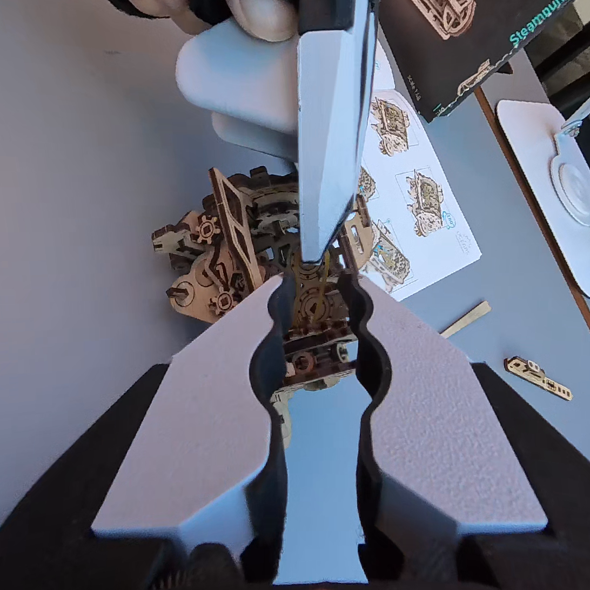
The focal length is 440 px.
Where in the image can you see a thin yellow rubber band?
[323,280]

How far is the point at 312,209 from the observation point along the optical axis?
136 millimetres

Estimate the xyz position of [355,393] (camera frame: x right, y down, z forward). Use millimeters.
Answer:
(35, 55, 234)

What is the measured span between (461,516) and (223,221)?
0.401 feet

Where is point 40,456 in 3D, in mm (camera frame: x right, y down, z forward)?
(-88, 58, 159)

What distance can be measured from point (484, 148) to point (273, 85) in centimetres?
33.0

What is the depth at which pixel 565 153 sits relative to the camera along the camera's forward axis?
1.582 feet

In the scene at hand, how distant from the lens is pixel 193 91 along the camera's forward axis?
14.4 centimetres

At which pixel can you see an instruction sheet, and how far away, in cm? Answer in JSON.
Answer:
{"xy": [421, 201], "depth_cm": 31.9}

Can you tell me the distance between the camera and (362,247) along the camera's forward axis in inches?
6.95

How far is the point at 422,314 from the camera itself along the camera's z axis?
28.3 centimetres

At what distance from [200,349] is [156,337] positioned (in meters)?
0.100

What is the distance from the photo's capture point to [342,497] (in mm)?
210

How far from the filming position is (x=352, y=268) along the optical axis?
0.538ft

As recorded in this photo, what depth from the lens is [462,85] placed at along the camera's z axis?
12.88 inches
